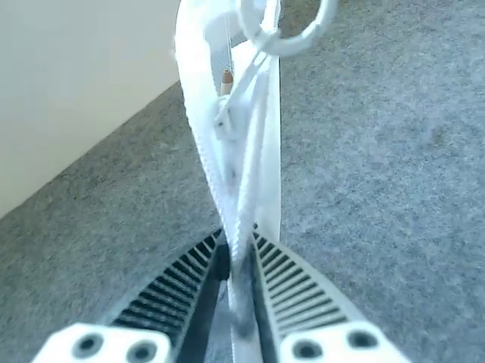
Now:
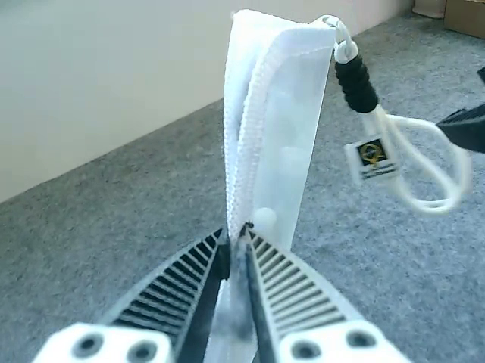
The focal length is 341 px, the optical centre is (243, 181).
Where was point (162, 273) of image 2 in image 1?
on the gripper
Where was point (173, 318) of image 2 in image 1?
on the gripper
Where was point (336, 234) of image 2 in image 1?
[319, 214]
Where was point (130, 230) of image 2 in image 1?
[111, 248]
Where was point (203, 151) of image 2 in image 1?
[168, 147]
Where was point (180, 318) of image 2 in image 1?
on the gripper
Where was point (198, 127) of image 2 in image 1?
[157, 120]
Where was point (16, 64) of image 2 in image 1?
out of view
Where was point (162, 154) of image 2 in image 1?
[126, 158]
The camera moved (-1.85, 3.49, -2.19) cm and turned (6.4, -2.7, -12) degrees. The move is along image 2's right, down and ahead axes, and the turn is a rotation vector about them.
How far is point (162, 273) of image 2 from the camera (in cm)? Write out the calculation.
In image 1: it moves with the camera, so can't triangulate
Depth by eye ~ 10.0 cm
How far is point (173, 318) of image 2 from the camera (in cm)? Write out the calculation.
In image 1: it moves with the camera, so can't triangulate
Depth by eye ~ 8.3 cm
